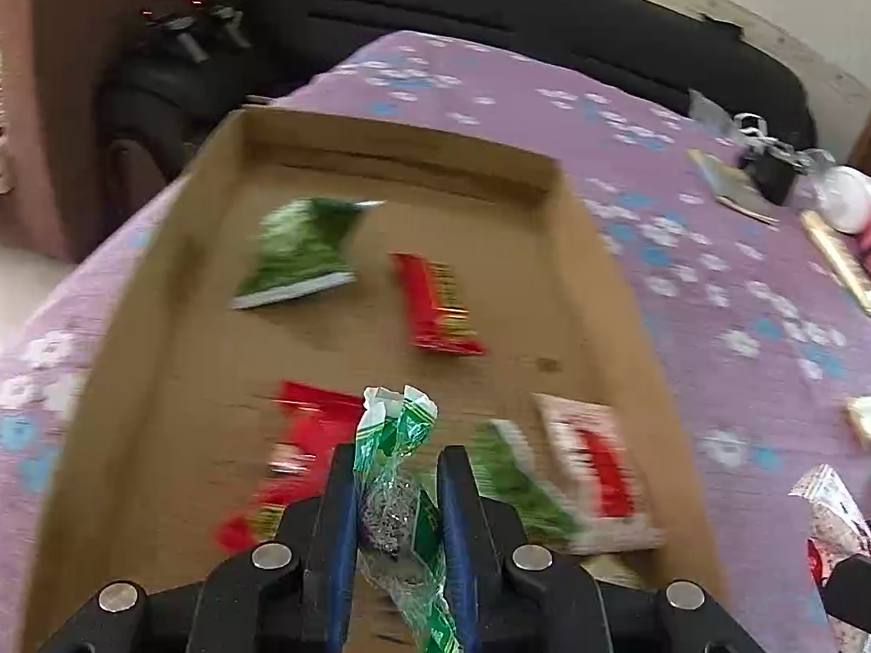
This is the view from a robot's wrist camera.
If I tell someone standing where the camera is to look left of the dark green pack at (514, 484) to find the big green pack at (300, 249), is that correct advice? -> yes
Is the x-value of the big green pack at (300, 249) larger than that of the long red pack at (436, 308) in the image? -> no
Suppose someone stood far beyond both objects, looking straight back toward the camera. Which would be nearer to them, the small green candy at (400, 503) or the big green pack at (300, 249)? -> the big green pack
Cropping slivers off the image's lower edge, which object is lost sooner, the long red pack at (436, 308) or the dark green pack at (514, 484)? -> the dark green pack
